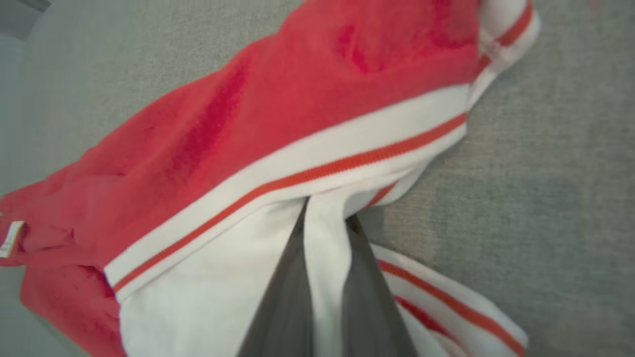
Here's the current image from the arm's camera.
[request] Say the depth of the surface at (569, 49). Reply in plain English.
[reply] Close to 6.9 cm.
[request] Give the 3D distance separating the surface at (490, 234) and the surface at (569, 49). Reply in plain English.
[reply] Close to 6.1 cm.
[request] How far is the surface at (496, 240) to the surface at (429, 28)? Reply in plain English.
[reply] Somewhere around 7.1 cm.
